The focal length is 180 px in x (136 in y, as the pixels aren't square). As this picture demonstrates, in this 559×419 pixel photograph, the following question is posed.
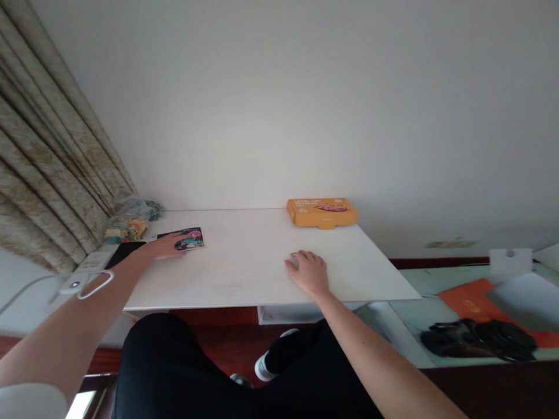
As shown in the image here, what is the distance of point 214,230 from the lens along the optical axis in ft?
2.194

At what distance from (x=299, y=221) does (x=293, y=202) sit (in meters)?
0.120

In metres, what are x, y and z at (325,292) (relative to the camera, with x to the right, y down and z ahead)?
(0.097, 0.245, 0.428)

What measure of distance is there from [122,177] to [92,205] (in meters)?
0.160

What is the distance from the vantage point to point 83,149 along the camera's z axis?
385 millimetres

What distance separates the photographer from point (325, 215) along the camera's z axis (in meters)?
0.709

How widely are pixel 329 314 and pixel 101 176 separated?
2.503 feet

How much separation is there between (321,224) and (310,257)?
0.204 m

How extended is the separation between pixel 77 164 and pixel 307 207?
28.92 inches

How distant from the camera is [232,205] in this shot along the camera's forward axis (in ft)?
3.857

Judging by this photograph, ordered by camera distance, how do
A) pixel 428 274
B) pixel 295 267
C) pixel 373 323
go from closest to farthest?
1. pixel 295 267
2. pixel 373 323
3. pixel 428 274

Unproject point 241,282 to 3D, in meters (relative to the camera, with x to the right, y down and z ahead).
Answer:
(-0.097, 0.248, 0.450)

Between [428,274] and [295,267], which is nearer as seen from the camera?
[295,267]

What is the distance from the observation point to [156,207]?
25.10 inches

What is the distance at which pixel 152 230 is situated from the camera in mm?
598

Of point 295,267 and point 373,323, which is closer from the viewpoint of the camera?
point 295,267

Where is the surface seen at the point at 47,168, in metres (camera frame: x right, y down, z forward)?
(-0.488, -0.116, 0.294)

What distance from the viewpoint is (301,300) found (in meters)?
0.443

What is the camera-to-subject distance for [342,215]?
72.2 cm

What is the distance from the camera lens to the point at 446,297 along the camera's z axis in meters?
0.803

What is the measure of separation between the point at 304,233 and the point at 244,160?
80.6 centimetres

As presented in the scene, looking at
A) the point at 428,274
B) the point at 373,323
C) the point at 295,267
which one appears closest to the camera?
the point at 295,267
